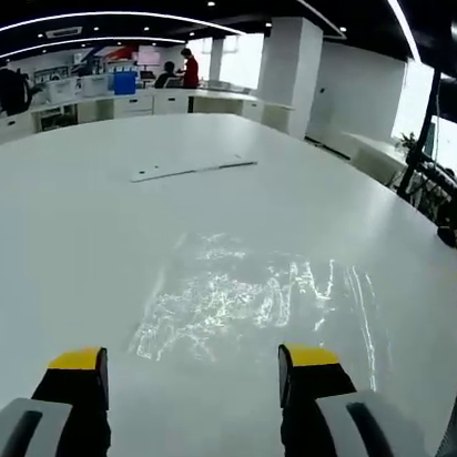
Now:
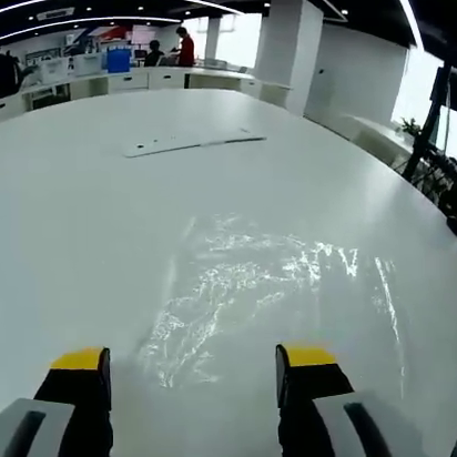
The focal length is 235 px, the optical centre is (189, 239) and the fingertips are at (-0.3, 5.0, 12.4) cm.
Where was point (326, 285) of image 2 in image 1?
[306, 293]
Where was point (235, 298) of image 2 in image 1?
[217, 303]
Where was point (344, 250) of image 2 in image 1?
[324, 261]
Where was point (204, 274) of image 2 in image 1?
[189, 284]
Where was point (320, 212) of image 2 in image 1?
[304, 229]
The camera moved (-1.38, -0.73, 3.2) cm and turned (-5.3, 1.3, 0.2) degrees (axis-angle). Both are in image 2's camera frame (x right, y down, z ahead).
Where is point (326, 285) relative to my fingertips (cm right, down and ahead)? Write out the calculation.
In image 1: (306, 293)
Lens distortion: too large to triangulate
Estimated depth ≈ 18.5 cm
Right of the camera ≈ 12.5 cm
Down from the camera ≈ 4.2 cm
From the fingertips = (right, down, depth) - fingertips = (12.5, 4.2, 18.5) - (-0.3, 5.0, 12.4) = (12.8, -0.8, 6.1) cm
Is that point where the fingertips would close? no
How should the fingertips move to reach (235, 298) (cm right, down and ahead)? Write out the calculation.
In image 1: (217, 303)
Lens distortion: small
Without the rotation = (217, 303) rotated by (5.3, -1.3, -0.2) degrees = (211, 280)
Parallax in x = 211 - 235 = -24 px
Pixels from centre = 211 - 189 = 22 px
Depth = (focal length × move right - pixels from centre × move ahead) / parallax = (235 × (-1.38) - 22 × 3.2) / (-24) = (-324.3 - 70.4) / (-24) = -394.7 / (-24) = 16.4 cm
Right of the camera ≈ 3.3 cm
Down from the camera ≈ 4.3 cm
From the fingertips = (right, down, depth) - fingertips = (3.3, 4.3, 16.4) - (-0.3, 5.0, 12.4) = (3.6, -0.7, 4.0) cm
Is that point where the fingertips would close? no
